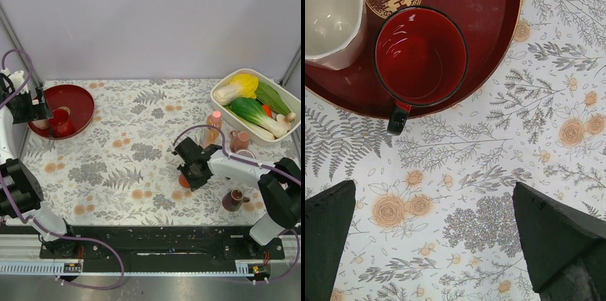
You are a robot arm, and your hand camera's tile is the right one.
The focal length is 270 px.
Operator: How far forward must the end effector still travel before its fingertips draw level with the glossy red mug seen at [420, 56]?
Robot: 21.5 centimetres.
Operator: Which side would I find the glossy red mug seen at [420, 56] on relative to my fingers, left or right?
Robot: Left.
